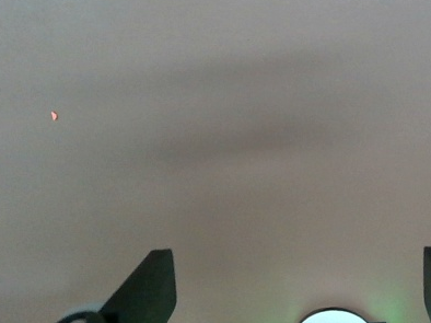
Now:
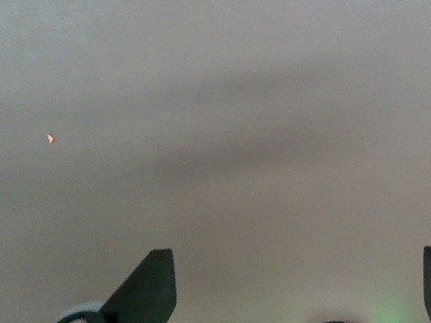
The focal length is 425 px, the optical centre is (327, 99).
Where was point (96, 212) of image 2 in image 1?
[98, 192]
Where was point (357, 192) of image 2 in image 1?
[362, 180]
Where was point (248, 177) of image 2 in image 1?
[253, 162]
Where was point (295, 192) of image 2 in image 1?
[300, 178]
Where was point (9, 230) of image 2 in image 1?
[9, 206]
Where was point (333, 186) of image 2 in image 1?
[338, 173]
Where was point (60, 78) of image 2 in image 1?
[65, 54]
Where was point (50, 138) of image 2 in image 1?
[54, 115]
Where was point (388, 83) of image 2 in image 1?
[399, 72]
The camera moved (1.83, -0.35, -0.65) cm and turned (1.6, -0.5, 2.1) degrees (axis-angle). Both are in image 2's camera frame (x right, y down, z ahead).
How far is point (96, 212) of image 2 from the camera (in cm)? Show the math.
In image 1: (98, 192)
Lens distortion: small
Corrected for the turn = (98, 192) rotated by (-1.6, 0.5, -2.1) degrees = (105, 212)
Shift in x = 105 - 96 = 9 px, too small to triangulate
Depth by eye ≈ 67.8 cm
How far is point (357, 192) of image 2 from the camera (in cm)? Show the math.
In image 1: (362, 180)
Lens distortion: small
Corrected for the turn = (362, 180) rotated by (-1.6, 0.5, -2.1) degrees = (369, 191)
Shift in x = 369 - 357 = 12 px
Pixels from centre = 369 - 327 = 42 px
Depth = (focal length * move right - pixels from centre * move ahead) / shift = (425 * 1.83 - 42 * (-0.65)) / 12 = (777.75 - (-27.3)) / 12 = 805.05 / 12 = 67.1 cm
